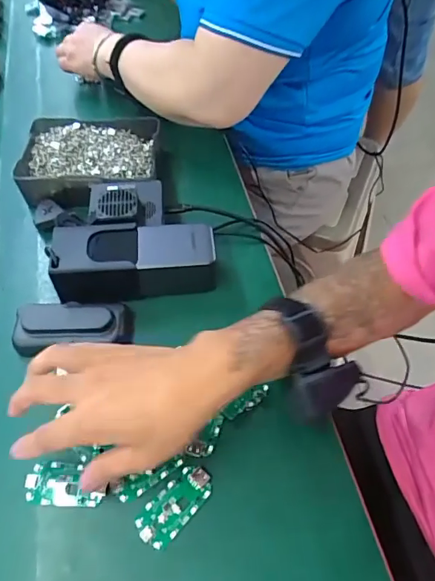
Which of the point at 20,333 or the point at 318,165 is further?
the point at 318,165

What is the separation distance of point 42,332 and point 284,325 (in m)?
0.23

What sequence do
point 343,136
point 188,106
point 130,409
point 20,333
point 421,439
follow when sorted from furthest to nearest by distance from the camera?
point 343,136 → point 188,106 → point 421,439 → point 20,333 → point 130,409

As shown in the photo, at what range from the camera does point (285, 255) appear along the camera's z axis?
1.726ft

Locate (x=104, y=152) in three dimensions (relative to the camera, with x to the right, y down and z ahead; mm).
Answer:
(-136, -165, 539)

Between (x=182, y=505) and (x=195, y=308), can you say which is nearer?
(x=182, y=505)

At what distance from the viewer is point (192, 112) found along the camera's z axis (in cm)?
53.1

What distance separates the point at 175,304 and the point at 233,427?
0.14 metres

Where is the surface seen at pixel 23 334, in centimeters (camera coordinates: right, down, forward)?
(-18.0, 4.1, 41.6)

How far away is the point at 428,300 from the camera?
374mm

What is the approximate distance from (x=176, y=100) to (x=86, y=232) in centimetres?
20.6

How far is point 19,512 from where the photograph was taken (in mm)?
345

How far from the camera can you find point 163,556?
12.93 inches

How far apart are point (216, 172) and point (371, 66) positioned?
0.26 metres

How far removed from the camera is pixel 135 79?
0.55 metres

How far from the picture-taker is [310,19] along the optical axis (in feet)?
1.59

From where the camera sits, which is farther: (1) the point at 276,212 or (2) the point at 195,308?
(1) the point at 276,212

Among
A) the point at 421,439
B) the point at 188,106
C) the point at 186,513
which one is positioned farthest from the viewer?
the point at 188,106

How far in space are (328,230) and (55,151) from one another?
494mm

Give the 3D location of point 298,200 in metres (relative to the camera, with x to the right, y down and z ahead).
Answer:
(0.131, -0.145, 0.722)

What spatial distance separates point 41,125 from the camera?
56.4 centimetres

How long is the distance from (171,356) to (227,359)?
43 mm

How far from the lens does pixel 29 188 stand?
51.3 centimetres
